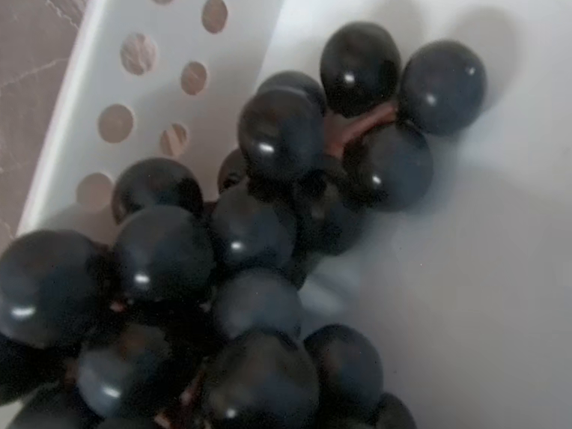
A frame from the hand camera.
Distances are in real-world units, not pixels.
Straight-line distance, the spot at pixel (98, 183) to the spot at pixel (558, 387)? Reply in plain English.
I get 109 mm.

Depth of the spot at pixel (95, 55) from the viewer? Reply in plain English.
The depth is 113 mm.

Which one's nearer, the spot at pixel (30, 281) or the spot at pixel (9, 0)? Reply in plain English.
The spot at pixel (30, 281), by the look of it.

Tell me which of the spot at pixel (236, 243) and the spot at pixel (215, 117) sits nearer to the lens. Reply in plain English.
The spot at pixel (236, 243).

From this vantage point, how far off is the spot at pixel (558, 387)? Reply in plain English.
It's about 97 mm away.

